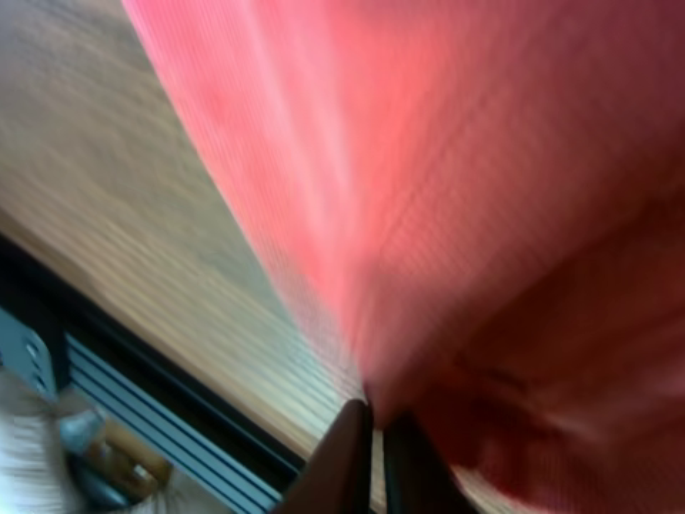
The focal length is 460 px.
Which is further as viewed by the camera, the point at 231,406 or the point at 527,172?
the point at 231,406

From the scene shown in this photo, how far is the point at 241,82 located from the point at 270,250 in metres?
0.053

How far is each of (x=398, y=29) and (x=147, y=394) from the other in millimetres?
207

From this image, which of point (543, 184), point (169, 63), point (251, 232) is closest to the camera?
point (543, 184)

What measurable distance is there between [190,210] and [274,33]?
0.228 ft

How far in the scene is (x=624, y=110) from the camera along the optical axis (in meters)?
0.092

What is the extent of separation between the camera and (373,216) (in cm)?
12.9

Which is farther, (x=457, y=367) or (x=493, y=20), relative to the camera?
(x=457, y=367)

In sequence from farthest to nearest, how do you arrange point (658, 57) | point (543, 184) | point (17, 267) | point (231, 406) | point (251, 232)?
1. point (17, 267)
2. point (231, 406)
3. point (251, 232)
4. point (543, 184)
5. point (658, 57)

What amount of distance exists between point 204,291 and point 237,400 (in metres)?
0.065

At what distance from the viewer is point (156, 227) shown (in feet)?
0.583

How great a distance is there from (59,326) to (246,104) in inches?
6.77

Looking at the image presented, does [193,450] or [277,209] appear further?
[193,450]

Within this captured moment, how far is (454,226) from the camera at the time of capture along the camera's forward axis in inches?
4.70

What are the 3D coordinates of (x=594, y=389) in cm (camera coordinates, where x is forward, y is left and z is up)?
(12.4, -7.1, -3.7)

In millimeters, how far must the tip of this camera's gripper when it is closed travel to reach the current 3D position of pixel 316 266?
64

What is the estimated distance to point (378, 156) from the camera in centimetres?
12.1

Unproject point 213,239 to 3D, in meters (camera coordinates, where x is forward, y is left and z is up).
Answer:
(0.165, 0.044, 0.006)

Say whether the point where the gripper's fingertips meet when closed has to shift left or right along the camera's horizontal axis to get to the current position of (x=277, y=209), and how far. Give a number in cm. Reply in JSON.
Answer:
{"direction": "left", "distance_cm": 2.6}

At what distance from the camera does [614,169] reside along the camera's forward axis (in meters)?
0.098

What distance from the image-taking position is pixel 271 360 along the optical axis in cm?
18.9

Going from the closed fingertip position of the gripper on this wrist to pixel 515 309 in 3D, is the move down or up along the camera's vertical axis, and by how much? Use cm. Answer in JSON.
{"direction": "up", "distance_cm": 2.0}

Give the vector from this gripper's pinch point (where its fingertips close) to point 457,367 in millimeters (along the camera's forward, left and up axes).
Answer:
(43, -28, 1)

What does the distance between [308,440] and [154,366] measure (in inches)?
3.39

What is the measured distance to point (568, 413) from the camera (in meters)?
0.130

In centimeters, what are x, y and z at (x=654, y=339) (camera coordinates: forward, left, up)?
(11.1, -7.9, -2.1)

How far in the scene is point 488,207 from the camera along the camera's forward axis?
4.46 inches
